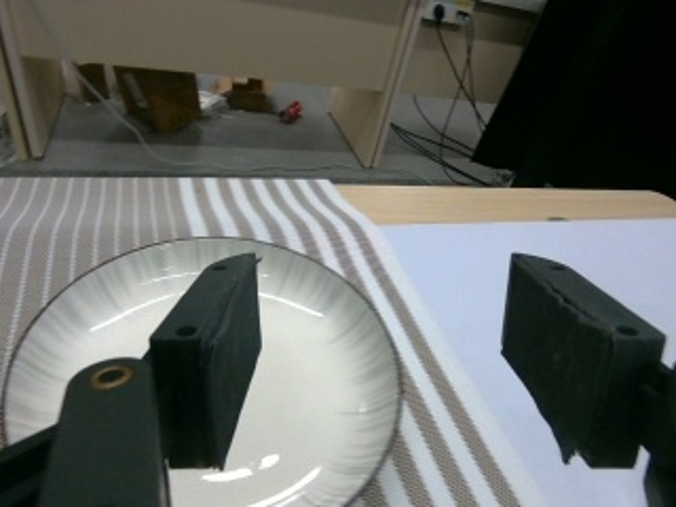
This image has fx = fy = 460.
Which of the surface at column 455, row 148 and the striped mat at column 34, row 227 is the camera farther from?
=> The surface at column 455, row 148
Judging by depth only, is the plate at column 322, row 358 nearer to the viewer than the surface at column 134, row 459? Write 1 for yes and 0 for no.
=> 0
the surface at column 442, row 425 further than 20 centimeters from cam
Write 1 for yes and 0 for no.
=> 1
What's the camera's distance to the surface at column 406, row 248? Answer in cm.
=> 37.9 centimeters
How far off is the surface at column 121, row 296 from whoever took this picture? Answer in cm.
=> 25.9 centimeters
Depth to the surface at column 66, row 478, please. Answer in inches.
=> 1.9 inches
